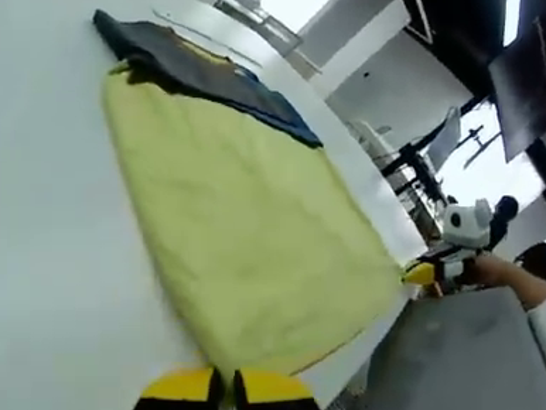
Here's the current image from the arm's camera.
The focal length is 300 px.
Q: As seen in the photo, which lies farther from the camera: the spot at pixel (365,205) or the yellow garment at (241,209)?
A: the spot at pixel (365,205)
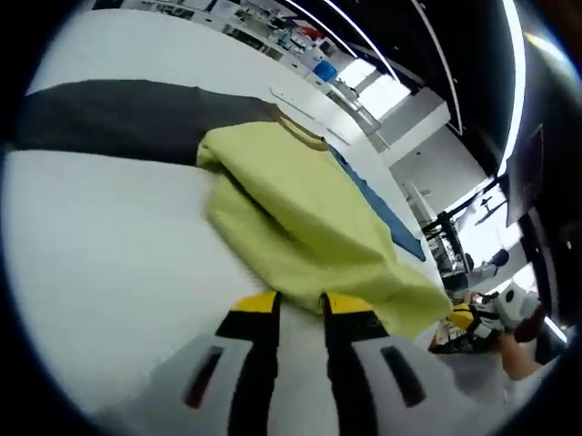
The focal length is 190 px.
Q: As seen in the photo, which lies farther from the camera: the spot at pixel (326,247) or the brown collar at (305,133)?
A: the brown collar at (305,133)
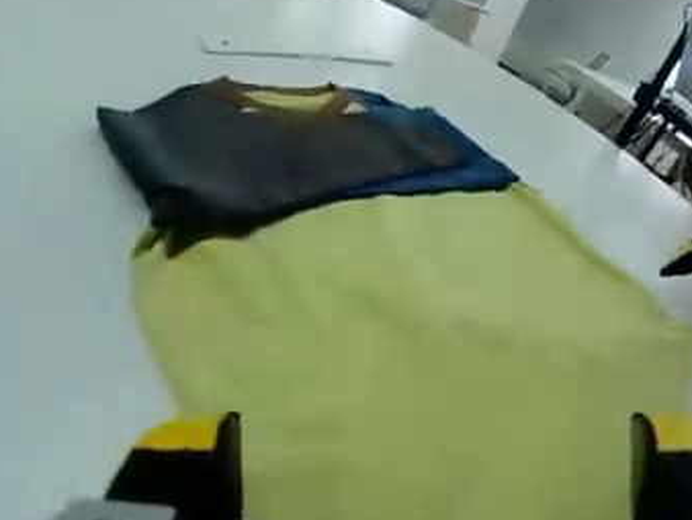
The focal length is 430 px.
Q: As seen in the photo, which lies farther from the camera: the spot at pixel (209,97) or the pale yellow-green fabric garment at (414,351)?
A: the spot at pixel (209,97)
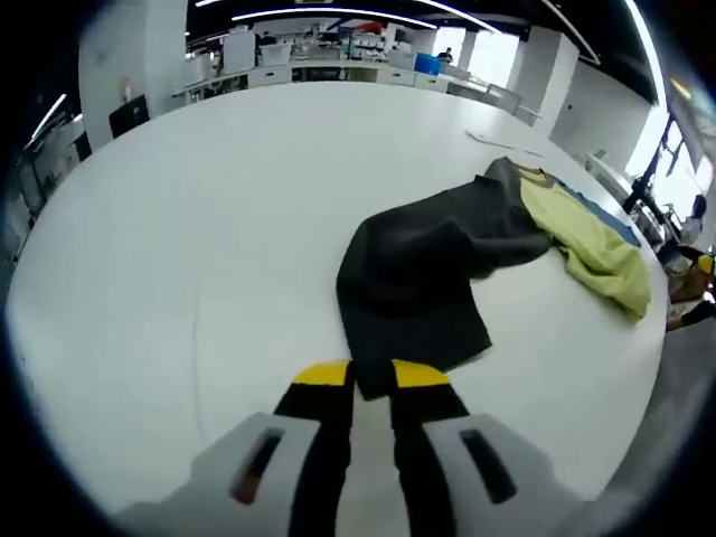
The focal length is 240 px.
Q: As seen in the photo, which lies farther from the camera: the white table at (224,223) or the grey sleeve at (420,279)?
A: the white table
